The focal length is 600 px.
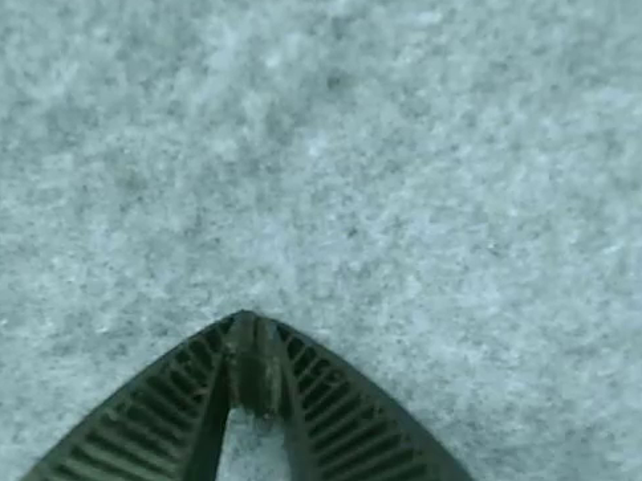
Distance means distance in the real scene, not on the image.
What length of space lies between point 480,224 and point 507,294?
0.014 meters

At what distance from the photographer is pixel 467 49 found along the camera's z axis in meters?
0.099

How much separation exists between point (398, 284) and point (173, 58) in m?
0.057

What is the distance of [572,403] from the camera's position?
0.379 ft

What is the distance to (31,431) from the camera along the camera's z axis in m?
0.122

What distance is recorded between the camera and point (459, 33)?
98mm

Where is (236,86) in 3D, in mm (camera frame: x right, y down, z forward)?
(-14, -26, 101)

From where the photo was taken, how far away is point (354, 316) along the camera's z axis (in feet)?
0.371

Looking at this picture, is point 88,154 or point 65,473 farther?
point 88,154

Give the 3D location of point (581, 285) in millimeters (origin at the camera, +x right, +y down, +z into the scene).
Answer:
(47, 8, 110)

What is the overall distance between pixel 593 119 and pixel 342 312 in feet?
0.179

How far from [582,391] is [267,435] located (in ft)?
0.197

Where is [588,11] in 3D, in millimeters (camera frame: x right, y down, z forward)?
(43, -37, 97)

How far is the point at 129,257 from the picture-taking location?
111 mm

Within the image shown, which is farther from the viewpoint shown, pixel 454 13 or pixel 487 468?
pixel 487 468

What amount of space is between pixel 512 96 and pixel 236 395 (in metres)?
0.070

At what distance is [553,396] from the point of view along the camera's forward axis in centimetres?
11.5

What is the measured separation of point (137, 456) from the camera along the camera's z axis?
0.085m

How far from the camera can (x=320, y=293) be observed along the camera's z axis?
0.112 m

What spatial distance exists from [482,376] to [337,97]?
59 mm
